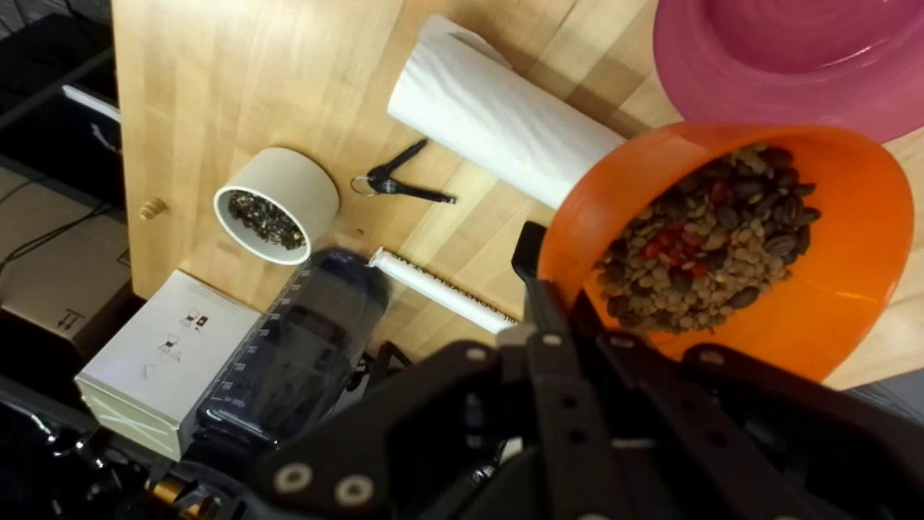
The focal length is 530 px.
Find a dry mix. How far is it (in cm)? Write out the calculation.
Position in the image: (707, 250)
Endpoints: (614, 318), (799, 178)
Span in pixels = sqrt((799 - 614)^2 + (318 - 178)^2) = 232 px
Real span ≈ 8.0 cm
Depth = focal length * real span / span in pixels = 530 * 8.0 / 232 = 18.3 cm
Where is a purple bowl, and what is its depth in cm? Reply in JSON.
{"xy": [787, 90], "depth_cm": 25.3}
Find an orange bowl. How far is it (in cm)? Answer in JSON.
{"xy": [859, 268], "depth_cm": 18.1}
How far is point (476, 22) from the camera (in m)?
0.293
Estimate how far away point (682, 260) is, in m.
0.200
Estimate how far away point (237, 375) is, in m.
0.397
